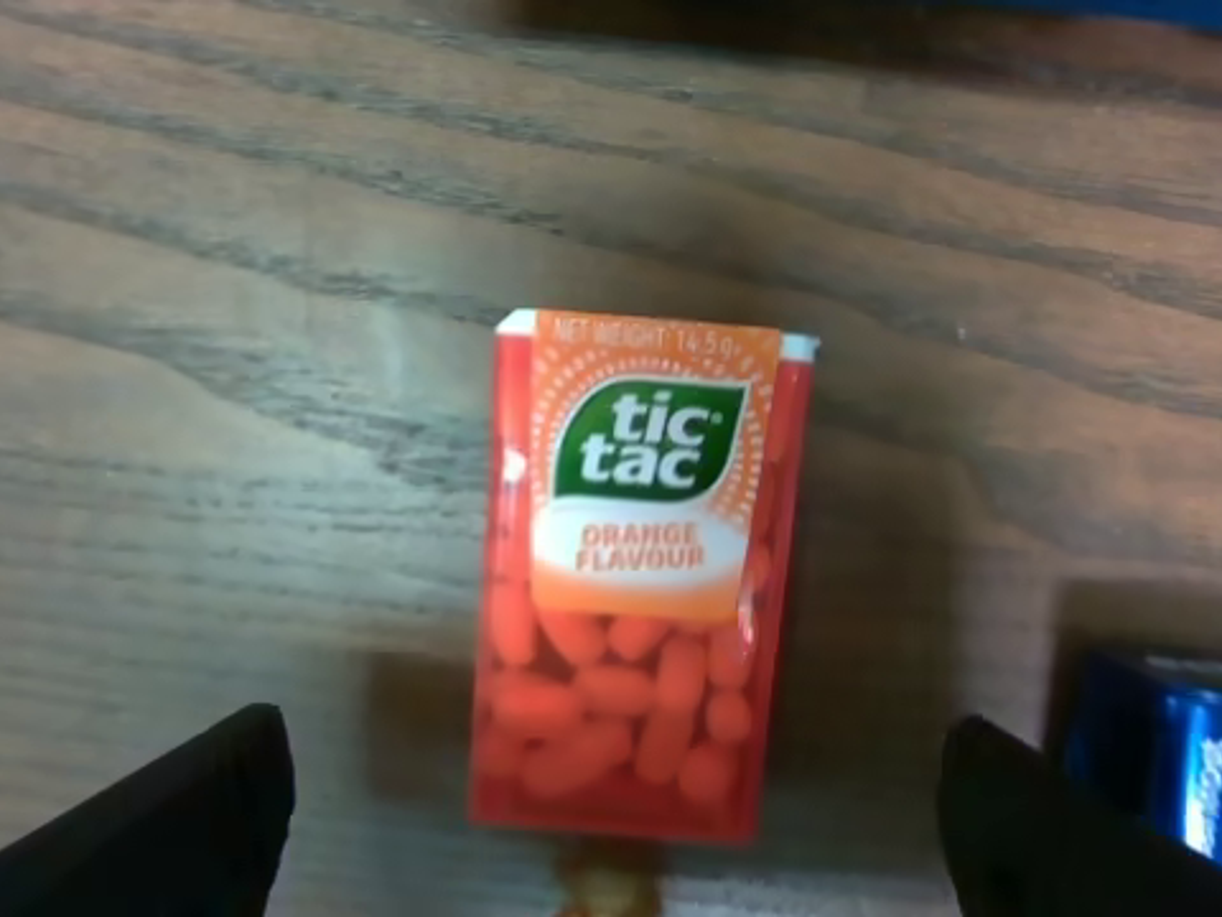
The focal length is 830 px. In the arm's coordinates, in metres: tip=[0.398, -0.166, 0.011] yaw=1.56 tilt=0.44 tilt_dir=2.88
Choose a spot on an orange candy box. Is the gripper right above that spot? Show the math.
Orange candy box: at (630, 574)
Where the gripper would land: (598, 751)
Offset right in the image ≈ 0.004 m
Offset up in the image ≈ 0.022 m
Image right, in the arm's axes = (cos(yaw), sin(yaw)) = (cos(1.56), sin(1.56)) = (0.011, 1.000)
Image up, in the arm's axes = (-sin(yaw), cos(yaw)) = (-1.000, 0.011)
Move = offset right × image right + offset up × image up = 0.004 × (0.011, 1.000) + 0.022 × (-1.000, 0.011) = (-0.022, 0.004) m
New position = tip + move = (0.398, -0.166) + (-0.022, 0.004) = (0.376, -0.162) m
Length of the move = √((-0.022)² + 0.004²) = 0.022 m
Lined up (within 0.02 m)? 0.022 ≥ 0.02, so no
